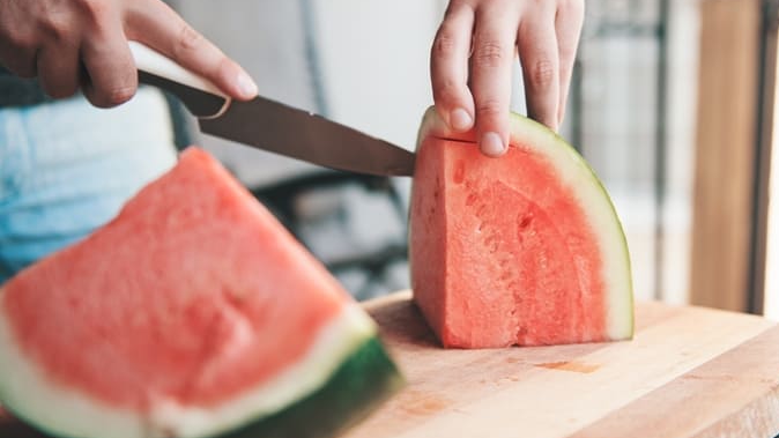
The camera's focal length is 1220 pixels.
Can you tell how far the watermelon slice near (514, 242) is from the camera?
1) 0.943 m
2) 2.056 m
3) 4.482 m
1
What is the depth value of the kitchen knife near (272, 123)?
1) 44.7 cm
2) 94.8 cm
2
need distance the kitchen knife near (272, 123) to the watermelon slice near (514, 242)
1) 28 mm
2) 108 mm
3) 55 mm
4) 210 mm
4
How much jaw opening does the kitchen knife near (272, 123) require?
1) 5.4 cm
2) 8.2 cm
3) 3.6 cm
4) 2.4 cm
3
